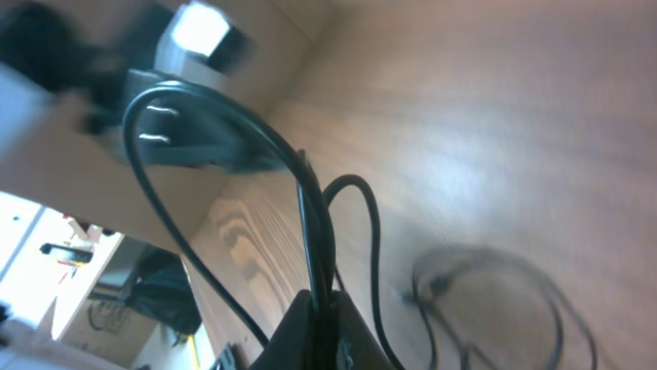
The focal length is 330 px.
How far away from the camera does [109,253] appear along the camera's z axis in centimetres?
174.8

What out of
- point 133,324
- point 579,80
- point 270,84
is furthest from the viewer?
point 133,324

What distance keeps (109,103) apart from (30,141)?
1.789ft

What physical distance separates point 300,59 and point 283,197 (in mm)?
406

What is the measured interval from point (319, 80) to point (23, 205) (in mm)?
2102

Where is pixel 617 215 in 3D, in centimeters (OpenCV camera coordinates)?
(26.9, 2.9, 30.3)

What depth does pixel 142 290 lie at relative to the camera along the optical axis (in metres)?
2.033

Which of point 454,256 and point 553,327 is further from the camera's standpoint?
point 454,256

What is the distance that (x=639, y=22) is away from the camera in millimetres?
360

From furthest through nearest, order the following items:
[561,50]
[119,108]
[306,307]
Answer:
[561,50] → [119,108] → [306,307]

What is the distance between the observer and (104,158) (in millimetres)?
735

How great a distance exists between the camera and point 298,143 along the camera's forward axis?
0.728m

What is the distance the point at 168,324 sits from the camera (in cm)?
207.1

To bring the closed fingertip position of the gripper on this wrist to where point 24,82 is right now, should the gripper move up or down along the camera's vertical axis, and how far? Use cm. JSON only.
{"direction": "up", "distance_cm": 11.3}

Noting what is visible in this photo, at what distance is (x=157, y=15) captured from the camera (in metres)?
0.320

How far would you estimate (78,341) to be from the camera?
7.353 feet

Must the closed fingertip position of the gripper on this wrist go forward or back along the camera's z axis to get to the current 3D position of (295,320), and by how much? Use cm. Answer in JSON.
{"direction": "back", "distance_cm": 2.2}

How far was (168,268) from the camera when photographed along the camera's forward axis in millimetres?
2040

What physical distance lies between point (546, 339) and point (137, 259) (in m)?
2.402

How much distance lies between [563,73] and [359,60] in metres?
0.393

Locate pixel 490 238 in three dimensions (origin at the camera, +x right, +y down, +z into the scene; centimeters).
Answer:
(18.5, 6.1, 37.2)

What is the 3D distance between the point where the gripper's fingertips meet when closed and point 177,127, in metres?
0.192

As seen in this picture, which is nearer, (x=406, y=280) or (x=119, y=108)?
(x=119, y=108)

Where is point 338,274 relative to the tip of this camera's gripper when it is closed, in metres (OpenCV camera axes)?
(0.020, 0.101, 0.403)

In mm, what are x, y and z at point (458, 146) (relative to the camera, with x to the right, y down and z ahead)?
(180, -51, 449)

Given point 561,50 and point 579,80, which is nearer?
point 579,80

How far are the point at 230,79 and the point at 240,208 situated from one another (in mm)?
314
